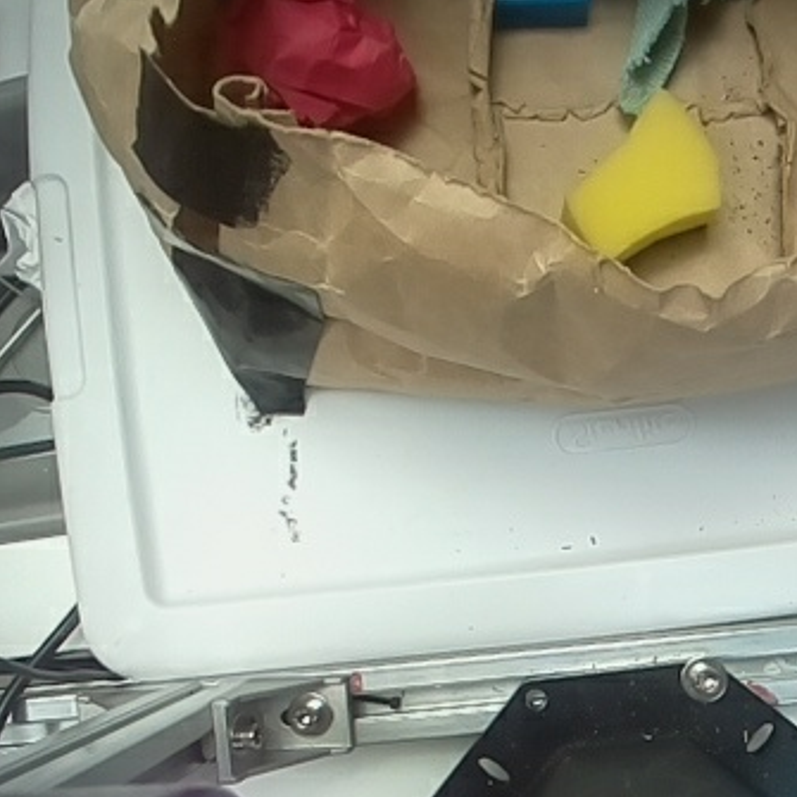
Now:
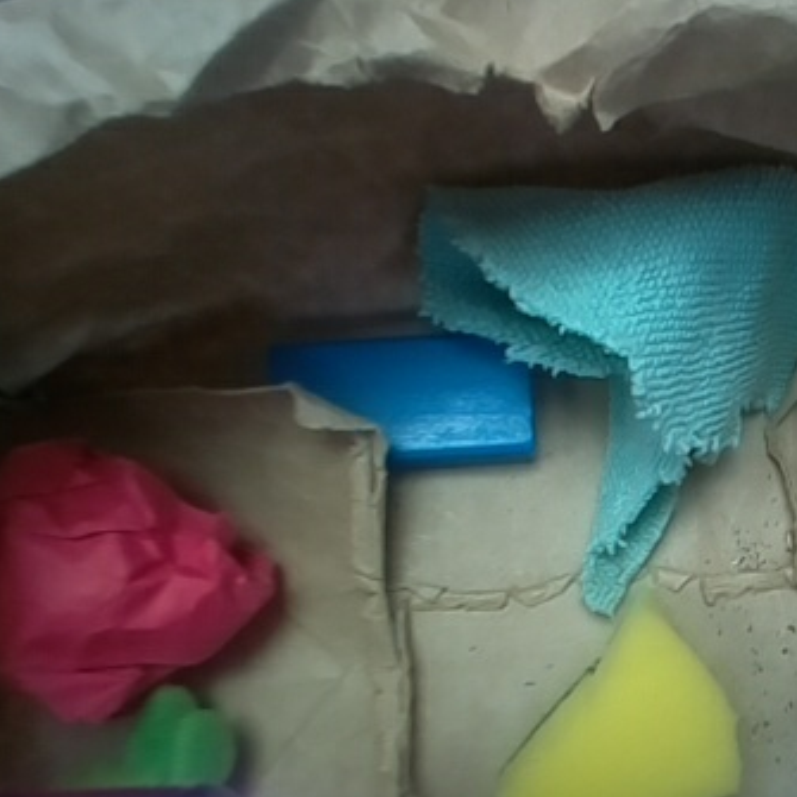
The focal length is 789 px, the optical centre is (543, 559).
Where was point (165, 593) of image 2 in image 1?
[359, 45]
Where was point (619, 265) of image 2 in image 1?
out of view
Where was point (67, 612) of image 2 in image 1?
[300, 46]
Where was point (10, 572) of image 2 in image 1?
[264, 23]
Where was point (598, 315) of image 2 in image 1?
out of view
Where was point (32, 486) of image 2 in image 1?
out of view
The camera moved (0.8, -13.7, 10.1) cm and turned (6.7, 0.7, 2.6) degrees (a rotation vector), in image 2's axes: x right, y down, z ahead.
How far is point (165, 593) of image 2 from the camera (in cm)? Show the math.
Match in image 1: (359, 45)
Lens distortion: too large to triangulate
Estimated depth ≈ 15.6 cm
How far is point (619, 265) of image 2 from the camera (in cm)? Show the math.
Match in image 1: out of view, so can't triangulate
Estimated depth ≈ 14.5 cm
